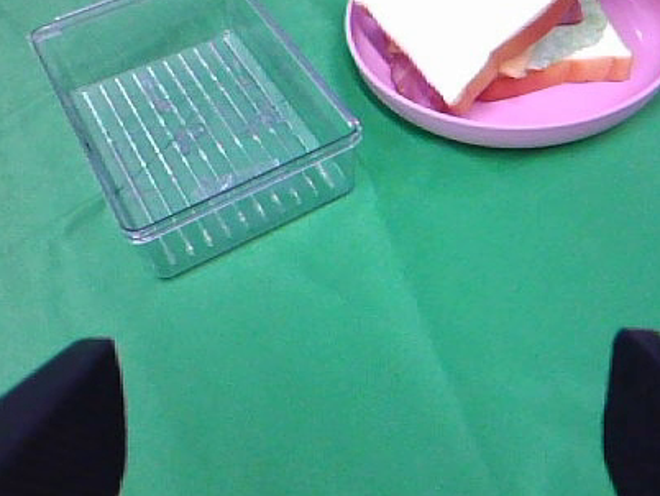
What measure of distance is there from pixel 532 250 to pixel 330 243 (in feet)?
0.355

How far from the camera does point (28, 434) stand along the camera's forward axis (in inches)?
3.65

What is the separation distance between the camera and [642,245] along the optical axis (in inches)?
16.66

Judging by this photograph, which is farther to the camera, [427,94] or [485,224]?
[427,94]

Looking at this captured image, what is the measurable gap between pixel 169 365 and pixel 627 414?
0.320m

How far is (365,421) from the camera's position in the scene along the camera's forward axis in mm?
381

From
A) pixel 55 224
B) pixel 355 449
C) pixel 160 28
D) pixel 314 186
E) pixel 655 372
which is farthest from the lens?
pixel 160 28

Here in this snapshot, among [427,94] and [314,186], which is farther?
[427,94]

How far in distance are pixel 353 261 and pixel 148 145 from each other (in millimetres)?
156

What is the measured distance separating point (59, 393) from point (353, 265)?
33.5 cm

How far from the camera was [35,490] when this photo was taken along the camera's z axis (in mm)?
95

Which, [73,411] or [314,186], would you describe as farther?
[314,186]

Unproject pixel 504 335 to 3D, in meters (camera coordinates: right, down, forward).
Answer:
(0.086, 0.043, 0.400)

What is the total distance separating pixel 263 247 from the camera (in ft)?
1.458

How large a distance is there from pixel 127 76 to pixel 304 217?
17.5 centimetres

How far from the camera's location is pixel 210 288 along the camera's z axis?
43.2cm

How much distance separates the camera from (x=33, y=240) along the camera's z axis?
0.462 meters

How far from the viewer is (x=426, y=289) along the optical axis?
1.375ft

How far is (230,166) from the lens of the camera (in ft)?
1.574

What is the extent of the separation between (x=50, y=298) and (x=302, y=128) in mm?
172

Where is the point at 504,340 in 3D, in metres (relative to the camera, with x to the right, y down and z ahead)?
(0.085, 0.045, 0.398)

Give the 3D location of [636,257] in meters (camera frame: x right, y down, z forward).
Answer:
(0.159, 0.005, 0.420)

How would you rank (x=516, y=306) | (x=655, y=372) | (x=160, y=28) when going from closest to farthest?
(x=655, y=372), (x=516, y=306), (x=160, y=28)
